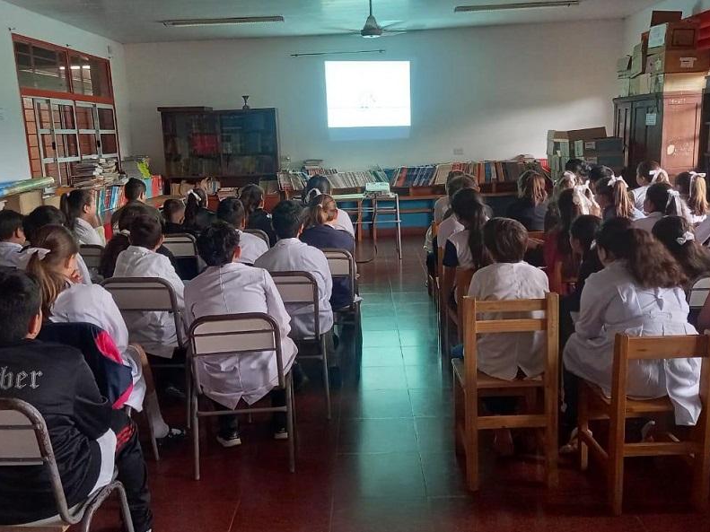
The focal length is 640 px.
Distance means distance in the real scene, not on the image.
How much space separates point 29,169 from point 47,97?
1009 millimetres

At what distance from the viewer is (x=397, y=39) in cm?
923

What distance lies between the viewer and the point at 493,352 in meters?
2.67

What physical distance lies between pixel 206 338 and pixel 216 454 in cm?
72

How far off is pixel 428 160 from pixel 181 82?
3811 millimetres

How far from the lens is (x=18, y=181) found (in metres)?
5.31

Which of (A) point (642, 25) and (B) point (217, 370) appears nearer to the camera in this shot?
(B) point (217, 370)

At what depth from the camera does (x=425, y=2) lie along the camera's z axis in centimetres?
690

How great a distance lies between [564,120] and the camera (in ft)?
30.7

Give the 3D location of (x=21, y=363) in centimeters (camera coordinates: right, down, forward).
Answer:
(-88, 26, 167)

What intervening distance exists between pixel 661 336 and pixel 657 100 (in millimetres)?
5201

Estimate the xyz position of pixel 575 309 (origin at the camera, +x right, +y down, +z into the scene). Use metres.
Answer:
(1.01, 0.20, 2.97)

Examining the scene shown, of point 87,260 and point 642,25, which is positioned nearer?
point 87,260

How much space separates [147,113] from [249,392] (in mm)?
7687

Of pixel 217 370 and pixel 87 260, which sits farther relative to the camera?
pixel 87 260

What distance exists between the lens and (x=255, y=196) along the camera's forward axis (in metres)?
5.47

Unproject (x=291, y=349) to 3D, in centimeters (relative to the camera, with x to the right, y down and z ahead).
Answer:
(-30, 39, 297)

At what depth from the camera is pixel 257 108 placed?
30.5 ft

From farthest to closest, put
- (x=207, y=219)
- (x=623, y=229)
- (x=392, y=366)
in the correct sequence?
1. (x=207, y=219)
2. (x=392, y=366)
3. (x=623, y=229)

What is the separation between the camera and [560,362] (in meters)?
2.90

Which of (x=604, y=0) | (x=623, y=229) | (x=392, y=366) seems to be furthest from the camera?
(x=604, y=0)

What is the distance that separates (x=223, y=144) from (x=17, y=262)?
609cm

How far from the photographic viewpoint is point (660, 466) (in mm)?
2770
